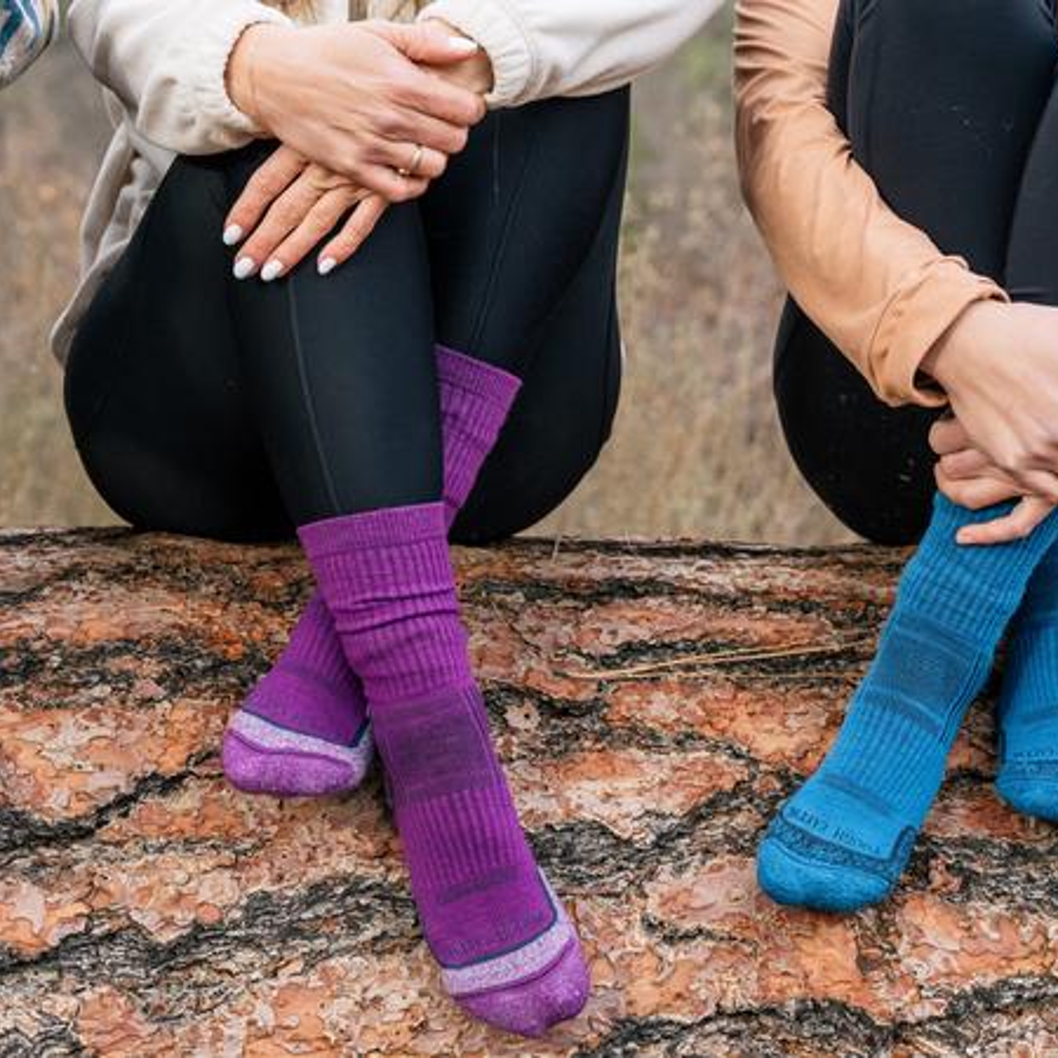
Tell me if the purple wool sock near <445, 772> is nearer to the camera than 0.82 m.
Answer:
no
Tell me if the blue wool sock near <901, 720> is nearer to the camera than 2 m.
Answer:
yes
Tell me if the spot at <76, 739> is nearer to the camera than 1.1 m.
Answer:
no
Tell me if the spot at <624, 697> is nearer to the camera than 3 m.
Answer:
yes
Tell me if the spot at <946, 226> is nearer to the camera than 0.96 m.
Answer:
no
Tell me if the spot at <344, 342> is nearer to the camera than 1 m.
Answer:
no
